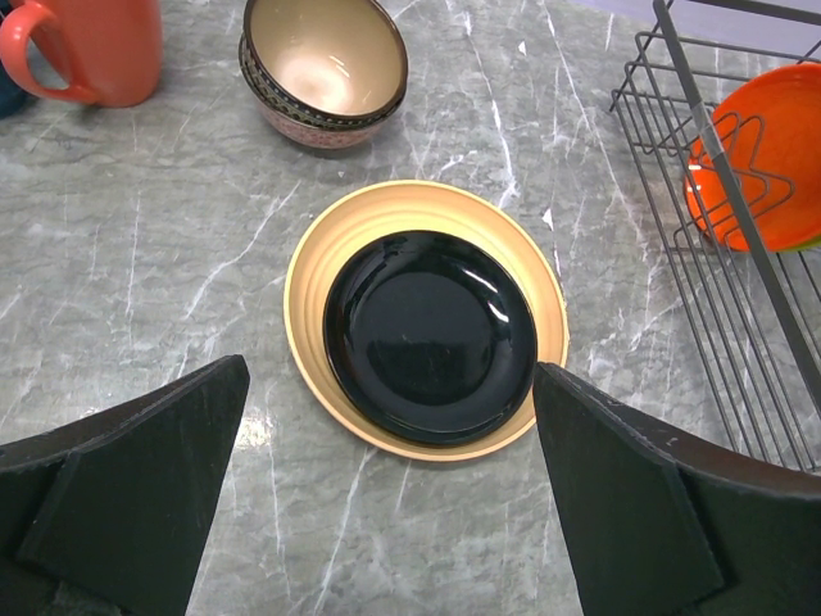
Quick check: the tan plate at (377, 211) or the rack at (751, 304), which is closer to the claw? tan plate
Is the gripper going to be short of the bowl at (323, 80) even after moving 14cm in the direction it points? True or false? True
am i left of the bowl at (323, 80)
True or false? False
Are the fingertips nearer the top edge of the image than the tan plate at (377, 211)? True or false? False
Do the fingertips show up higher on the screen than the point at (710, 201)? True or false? False
